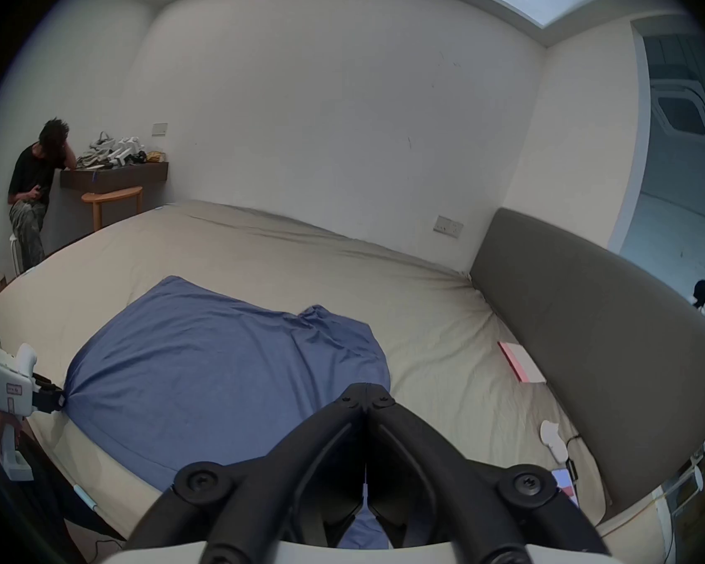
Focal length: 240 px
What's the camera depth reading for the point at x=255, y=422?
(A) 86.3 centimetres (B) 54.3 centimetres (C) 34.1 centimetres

C

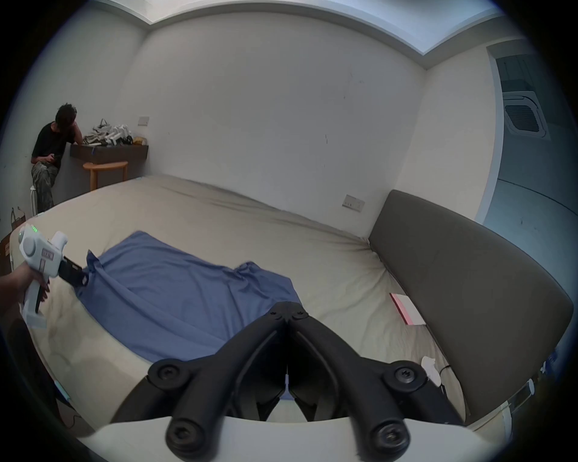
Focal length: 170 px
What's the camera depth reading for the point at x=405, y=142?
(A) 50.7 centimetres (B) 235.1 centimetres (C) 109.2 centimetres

C

